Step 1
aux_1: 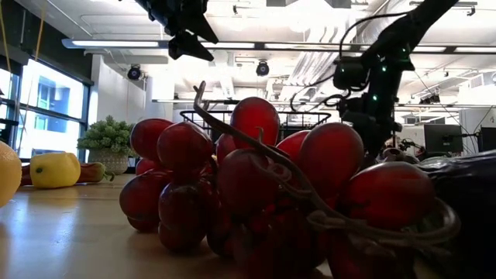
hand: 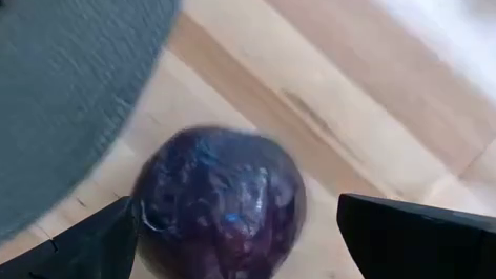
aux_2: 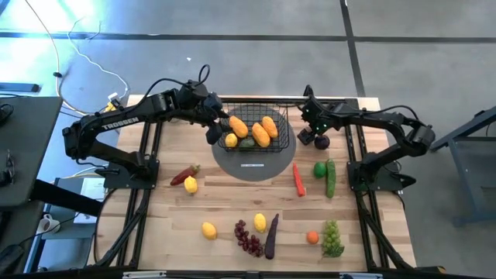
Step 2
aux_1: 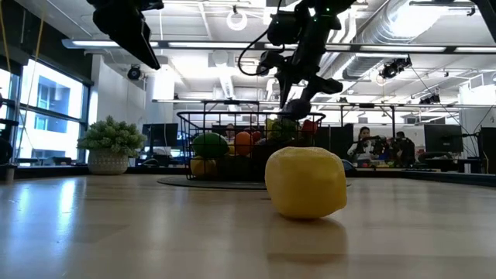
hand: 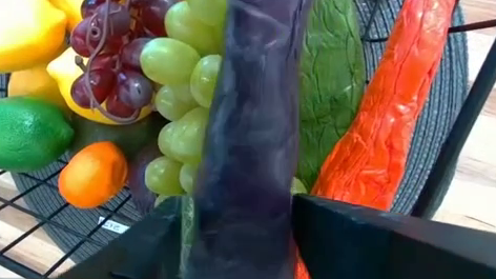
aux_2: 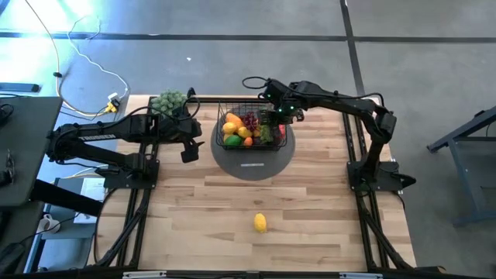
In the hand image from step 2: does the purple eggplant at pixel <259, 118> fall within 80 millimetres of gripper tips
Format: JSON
{"value": true}

